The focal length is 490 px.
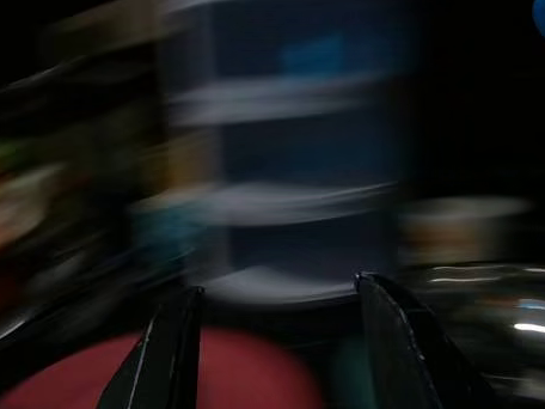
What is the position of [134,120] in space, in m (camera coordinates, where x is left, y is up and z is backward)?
(0.242, 0.149, -0.837)

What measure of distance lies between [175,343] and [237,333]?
353 millimetres

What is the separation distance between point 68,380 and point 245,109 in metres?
0.290

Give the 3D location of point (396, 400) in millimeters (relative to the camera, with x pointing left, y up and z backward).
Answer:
(-21, -33, -82)

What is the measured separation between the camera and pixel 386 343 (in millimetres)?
92

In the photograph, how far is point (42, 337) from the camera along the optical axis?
0.425 meters

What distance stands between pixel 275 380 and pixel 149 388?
0.924 feet

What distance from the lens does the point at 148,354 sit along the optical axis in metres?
0.079

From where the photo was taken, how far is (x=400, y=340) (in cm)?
8.5

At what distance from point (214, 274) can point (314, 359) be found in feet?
0.587

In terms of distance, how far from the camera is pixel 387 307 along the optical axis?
0.309 feet

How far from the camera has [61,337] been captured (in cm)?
42.5

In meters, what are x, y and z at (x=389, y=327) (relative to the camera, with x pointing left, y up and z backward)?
(-0.022, -0.023, -0.092)

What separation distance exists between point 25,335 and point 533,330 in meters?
0.411

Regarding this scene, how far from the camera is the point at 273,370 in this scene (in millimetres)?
351

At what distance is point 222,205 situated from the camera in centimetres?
50.5

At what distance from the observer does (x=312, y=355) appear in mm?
380

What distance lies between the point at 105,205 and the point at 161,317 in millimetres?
712
